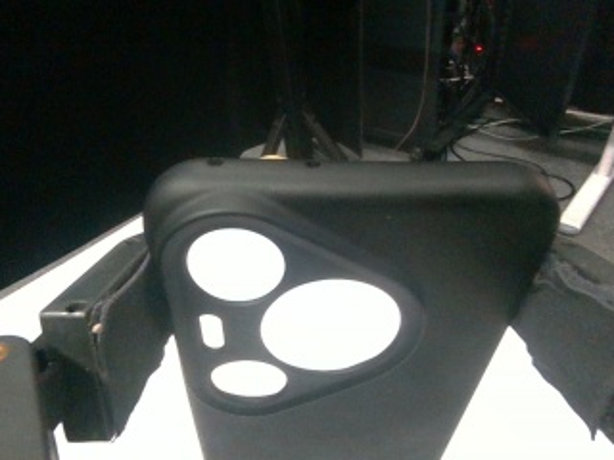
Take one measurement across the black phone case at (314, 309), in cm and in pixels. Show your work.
Actual span ~ 6.9 cm
Edge pixels: (171, 309), (515, 309)
Apparent span = 515 - 171 = 344 px
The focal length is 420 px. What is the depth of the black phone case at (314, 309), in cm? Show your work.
Depth = focal length * actual span / apparent span = 420 * 6.9 / 344 = 8.4 cm
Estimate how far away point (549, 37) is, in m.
1.440
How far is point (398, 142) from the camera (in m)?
1.633
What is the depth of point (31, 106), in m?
0.906
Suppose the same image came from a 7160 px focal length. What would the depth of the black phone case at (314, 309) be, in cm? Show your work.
Depth = focal length * actual span / apparent span = 7160 * 6.9 / 344 = 143.6 cm
